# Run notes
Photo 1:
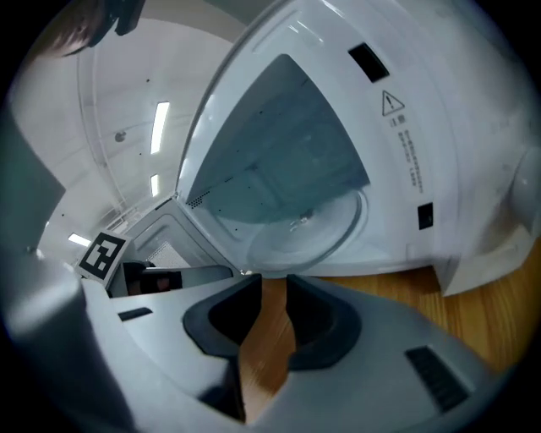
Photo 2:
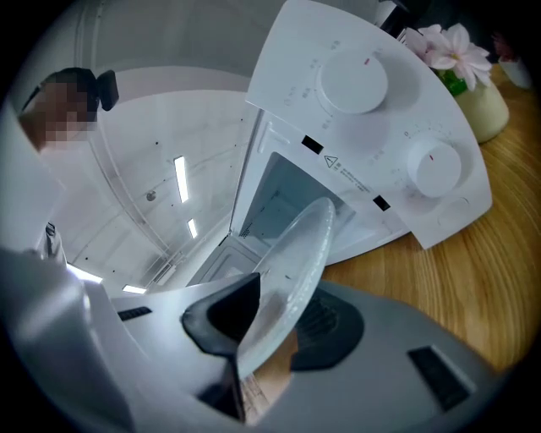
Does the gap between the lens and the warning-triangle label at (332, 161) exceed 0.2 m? No.
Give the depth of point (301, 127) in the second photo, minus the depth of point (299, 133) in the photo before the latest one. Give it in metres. -0.187 m.
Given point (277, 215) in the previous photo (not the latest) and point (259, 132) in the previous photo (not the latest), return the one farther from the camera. Point (277, 215) in the previous photo (not the latest).
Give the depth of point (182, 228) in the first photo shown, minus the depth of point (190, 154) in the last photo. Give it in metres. -2.224 m.
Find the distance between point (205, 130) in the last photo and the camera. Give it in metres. 2.368 m.
